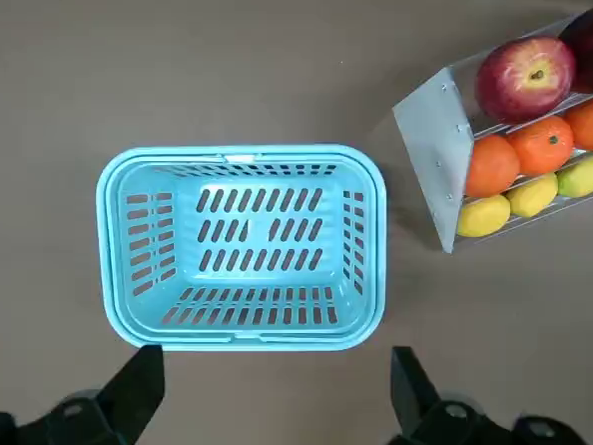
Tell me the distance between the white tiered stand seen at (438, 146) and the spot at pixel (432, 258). ~22 centimetres.
